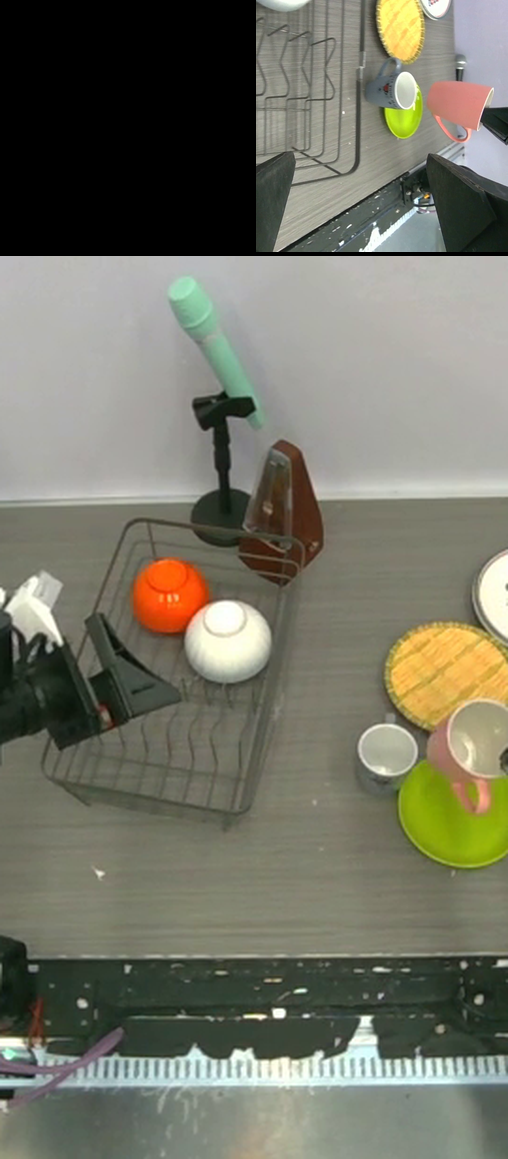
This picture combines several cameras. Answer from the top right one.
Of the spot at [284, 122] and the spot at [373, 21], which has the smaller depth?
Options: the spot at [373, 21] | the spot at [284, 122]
the spot at [284, 122]
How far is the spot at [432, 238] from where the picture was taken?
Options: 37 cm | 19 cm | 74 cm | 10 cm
74 cm
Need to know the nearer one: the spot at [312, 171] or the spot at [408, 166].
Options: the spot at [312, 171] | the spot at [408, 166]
the spot at [312, 171]
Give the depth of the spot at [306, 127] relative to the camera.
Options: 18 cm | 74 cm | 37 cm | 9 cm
37 cm
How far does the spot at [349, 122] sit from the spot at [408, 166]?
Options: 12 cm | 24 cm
24 cm
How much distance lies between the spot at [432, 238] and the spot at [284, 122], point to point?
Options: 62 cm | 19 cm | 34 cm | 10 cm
62 cm
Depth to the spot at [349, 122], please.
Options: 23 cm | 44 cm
44 cm
